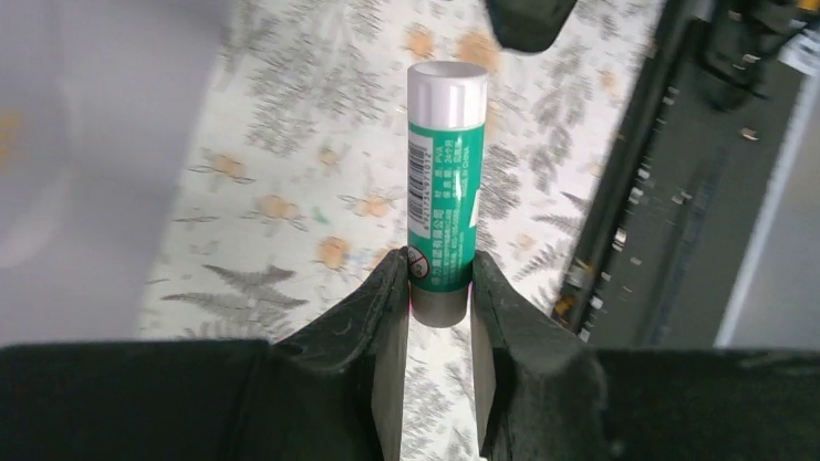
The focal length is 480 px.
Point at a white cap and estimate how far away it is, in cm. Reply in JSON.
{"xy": [448, 94], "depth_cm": 10.7}
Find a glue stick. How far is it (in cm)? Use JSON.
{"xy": [445, 190], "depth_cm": 11.9}
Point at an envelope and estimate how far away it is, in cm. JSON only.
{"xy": [86, 129], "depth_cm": 24.7}
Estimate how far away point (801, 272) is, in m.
0.399
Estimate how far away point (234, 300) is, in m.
0.274
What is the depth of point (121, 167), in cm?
25.2
